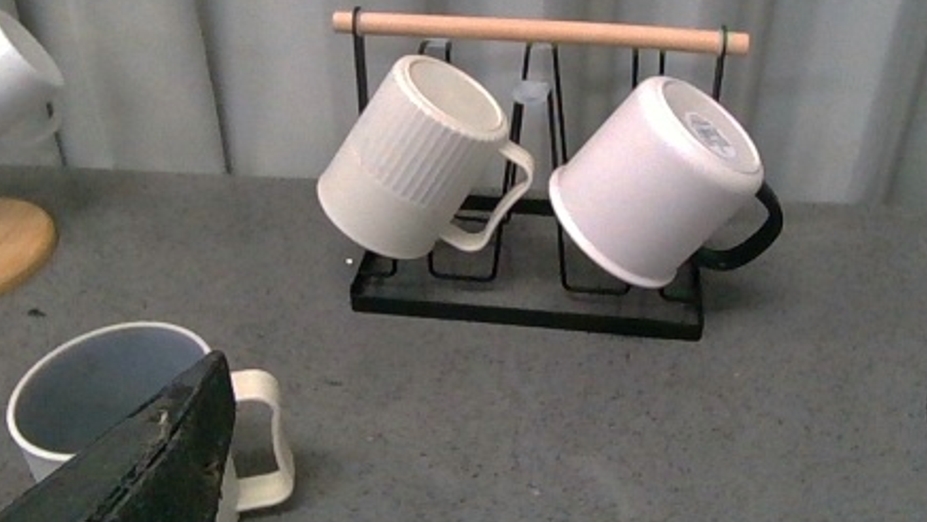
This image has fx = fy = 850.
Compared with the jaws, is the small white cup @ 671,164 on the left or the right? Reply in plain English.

Horizontally, the small white cup @ 671,164 is offset from the gripper to the right.

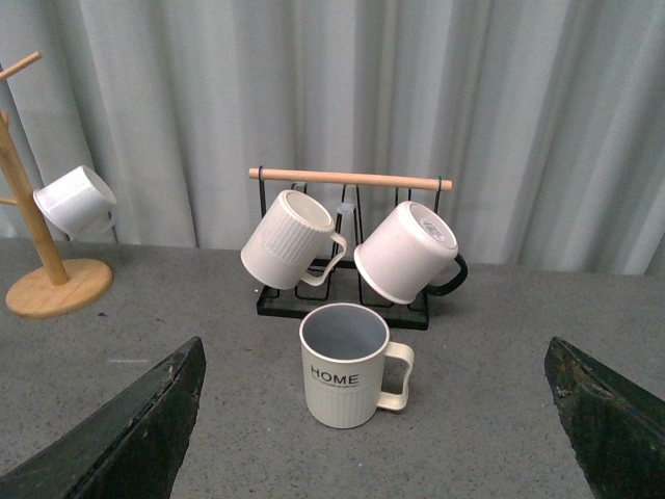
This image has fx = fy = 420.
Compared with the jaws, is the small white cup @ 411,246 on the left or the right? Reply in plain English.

Horizontally, the small white cup @ 411,246 is offset from the gripper to the right.

